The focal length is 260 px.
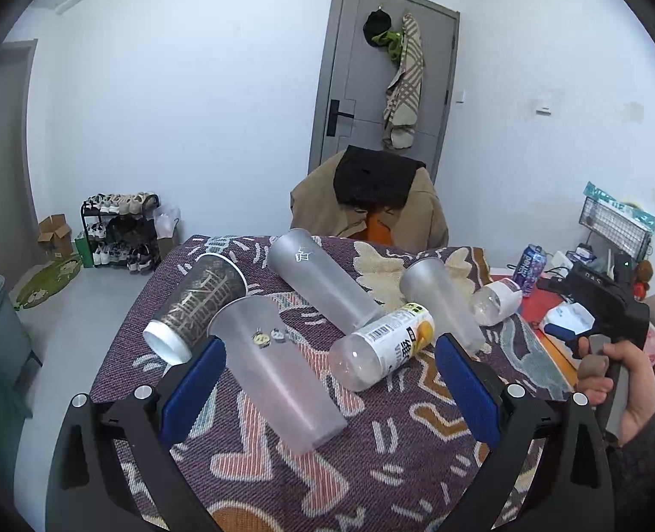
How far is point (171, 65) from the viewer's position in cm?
106.8

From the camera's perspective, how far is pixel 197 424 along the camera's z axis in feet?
0.682

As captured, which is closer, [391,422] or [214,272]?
[391,422]

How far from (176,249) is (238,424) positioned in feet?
1.121

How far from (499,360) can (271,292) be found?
0.378 metres

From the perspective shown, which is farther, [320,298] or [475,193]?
[475,193]

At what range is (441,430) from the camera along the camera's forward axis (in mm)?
231

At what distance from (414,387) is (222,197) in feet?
5.517

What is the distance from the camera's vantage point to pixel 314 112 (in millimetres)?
1417

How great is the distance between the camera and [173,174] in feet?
4.841

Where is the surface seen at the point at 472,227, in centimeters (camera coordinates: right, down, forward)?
(83.6, -21.9, 134.4)

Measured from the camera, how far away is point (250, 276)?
1.417 ft

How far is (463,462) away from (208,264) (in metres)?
0.381

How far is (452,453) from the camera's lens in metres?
0.205

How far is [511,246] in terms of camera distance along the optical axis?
1.036 metres

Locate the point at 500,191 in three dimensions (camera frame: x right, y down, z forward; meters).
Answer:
(0.887, -0.380, 1.097)

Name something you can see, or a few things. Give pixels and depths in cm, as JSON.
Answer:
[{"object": "frosted cup", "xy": [278, 370], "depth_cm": 21.9}, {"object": "blue can", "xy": [529, 267], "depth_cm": 46.0}, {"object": "white label", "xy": [508, 297], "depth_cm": 37.0}, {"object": "dark printed cup", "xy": [201, 306], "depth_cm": 27.3}, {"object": "yellow label", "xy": [416, 309], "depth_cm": 31.5}, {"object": "patterned purple cloth", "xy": [372, 451], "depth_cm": 21.1}]

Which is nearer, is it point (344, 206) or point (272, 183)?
point (344, 206)
